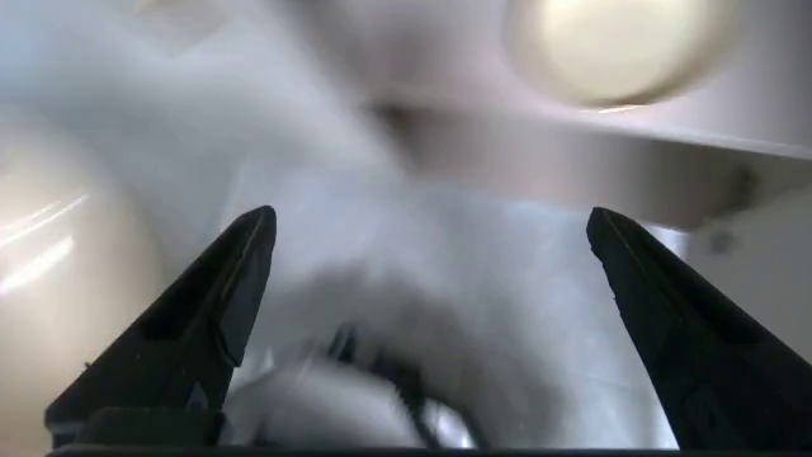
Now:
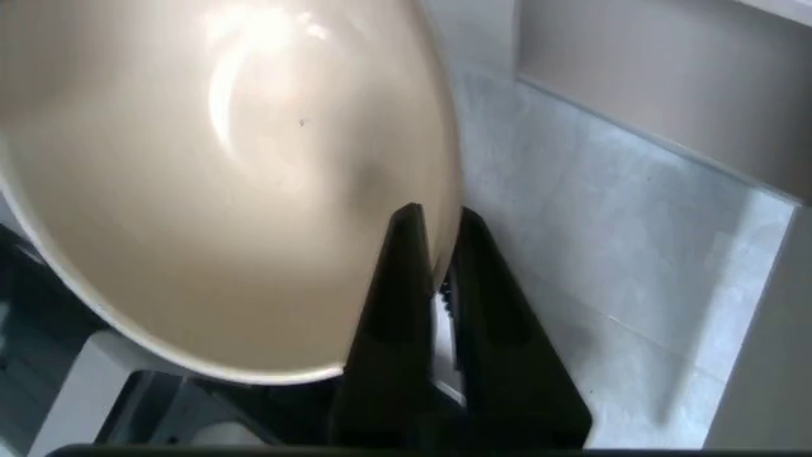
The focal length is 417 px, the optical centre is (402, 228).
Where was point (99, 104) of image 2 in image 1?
out of view
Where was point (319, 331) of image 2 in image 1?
out of view
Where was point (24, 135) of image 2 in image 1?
out of view
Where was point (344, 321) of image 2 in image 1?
out of view
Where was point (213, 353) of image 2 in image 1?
out of view
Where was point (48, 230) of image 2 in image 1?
out of view
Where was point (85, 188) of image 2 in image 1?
out of view
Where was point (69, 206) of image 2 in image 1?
out of view
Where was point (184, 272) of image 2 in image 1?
out of view
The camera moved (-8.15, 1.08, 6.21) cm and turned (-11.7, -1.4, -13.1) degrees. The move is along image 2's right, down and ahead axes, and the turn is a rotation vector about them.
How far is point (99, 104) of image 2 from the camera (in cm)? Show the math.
In image 1: out of view, so can't triangulate
Estimated depth ≈ 16.2 cm
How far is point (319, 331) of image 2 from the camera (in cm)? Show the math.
In image 1: out of view, so can't triangulate
Estimated depth ≈ 15.6 cm
